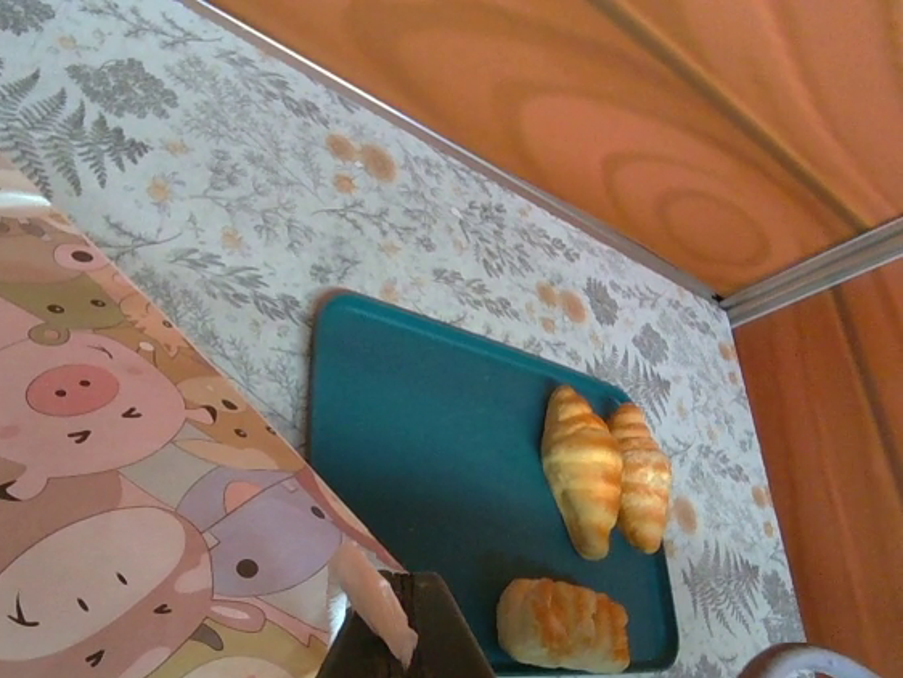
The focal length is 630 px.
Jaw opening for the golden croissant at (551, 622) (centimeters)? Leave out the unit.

5.6

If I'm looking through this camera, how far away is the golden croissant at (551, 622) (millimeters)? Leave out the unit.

436

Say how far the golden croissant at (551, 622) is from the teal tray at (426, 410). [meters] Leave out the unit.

0.179

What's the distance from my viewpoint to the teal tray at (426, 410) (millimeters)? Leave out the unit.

498

